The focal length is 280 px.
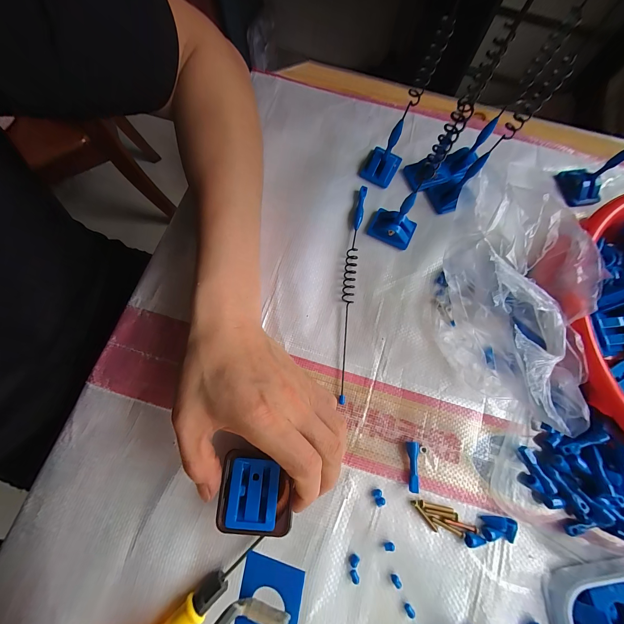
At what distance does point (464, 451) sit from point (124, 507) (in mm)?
281

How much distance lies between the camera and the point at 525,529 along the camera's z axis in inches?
8.80

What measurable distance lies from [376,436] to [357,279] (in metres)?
0.145

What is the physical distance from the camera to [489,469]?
23.6 centimetres

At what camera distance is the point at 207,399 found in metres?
0.174

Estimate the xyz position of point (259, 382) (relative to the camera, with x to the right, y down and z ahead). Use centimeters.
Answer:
(-3.4, 4.5, 17.7)

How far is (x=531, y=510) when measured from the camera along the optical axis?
228 mm

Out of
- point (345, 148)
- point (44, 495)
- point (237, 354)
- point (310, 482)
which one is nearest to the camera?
point (310, 482)

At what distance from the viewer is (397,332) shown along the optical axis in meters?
0.266

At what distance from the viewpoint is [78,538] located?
208 millimetres

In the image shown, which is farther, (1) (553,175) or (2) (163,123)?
(2) (163,123)

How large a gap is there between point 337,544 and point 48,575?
211 millimetres

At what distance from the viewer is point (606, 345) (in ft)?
0.804

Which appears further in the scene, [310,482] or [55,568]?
[55,568]

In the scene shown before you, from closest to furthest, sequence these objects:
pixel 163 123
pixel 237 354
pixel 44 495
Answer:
pixel 237 354, pixel 44 495, pixel 163 123

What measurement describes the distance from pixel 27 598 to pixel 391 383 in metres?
0.312

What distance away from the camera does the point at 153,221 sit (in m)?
1.218

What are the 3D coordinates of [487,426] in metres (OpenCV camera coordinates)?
(0.157, 0.102, 0.246)

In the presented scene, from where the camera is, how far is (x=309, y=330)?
263 millimetres

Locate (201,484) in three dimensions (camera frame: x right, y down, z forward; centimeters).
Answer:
(-7.2, 11.3, 18.2)

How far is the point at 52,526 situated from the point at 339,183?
393 millimetres

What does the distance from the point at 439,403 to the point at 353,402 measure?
0.078 metres

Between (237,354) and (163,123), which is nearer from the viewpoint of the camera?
(237,354)
